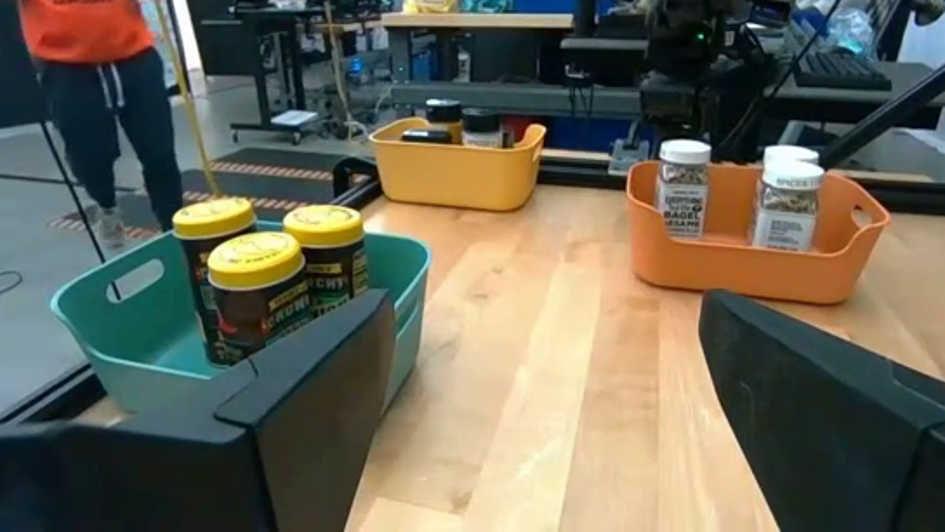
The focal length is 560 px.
**Estimate how far the teal tray at (138, 338) sits to the left or right of the gripper tips. Answer in inches. No need to be exact. Digits only. Use signs: + is right.**
-10

